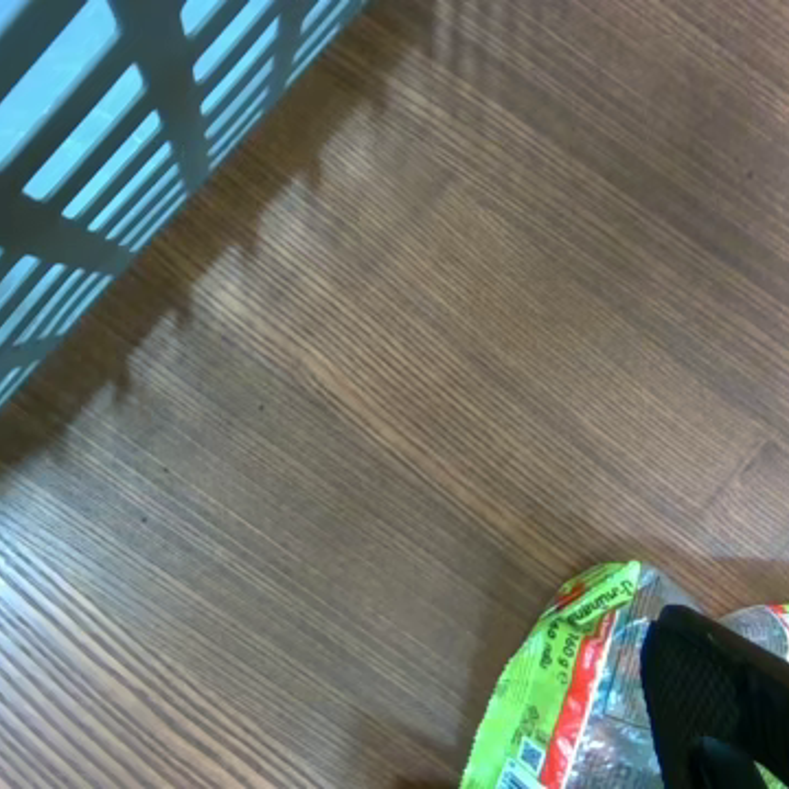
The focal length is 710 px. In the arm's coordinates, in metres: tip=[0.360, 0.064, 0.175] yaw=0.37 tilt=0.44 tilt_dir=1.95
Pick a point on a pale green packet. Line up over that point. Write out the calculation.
Pale green packet: at (562, 735)
Going straight down, the gripper lands at: (292, 471)
Error right in the image: about 0.098 m
Error up in the image: about -0.090 m
Image right, in the arm's axes = (cos(yaw), sin(yaw)) = (cos(0.37), sin(0.37)) = (0.932, 0.362)
Image up, in the arm's axes = (-sin(yaw), cos(yaw)) = (-0.362, 0.932)
Move = error right * image right + error up * image up = 0.098 * (0.932, 0.362) + (-0.090) * (-0.362, 0.932) = (0.124, -0.048) m
New position = tip + move = (0.360, 0.064) + (0.124, -0.048) = (0.484, 0.016) m
Distance to move = sqrt(0.124^2 + (-0.048)^2) = 0.133 m
Lined up to begin with (within 0.02 m)? 0.133 >= 0.02, so no
